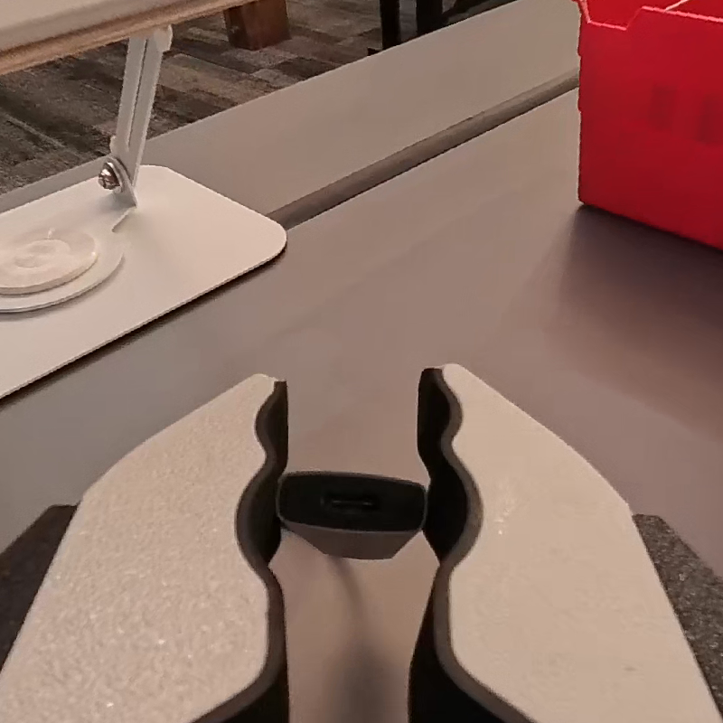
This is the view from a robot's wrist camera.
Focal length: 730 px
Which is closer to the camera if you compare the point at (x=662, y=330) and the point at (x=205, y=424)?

The point at (x=205, y=424) sits closer.

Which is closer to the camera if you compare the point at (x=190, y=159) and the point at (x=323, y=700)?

The point at (x=323, y=700) sits closer.

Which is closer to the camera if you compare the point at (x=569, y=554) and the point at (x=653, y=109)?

The point at (x=569, y=554) sits closer.

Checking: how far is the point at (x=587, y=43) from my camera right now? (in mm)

About 356 mm from the camera.

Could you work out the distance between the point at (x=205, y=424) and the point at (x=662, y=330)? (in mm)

Somewhere around 264 mm.

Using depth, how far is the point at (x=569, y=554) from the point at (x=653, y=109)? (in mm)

Roughly 318 mm in a straight line.

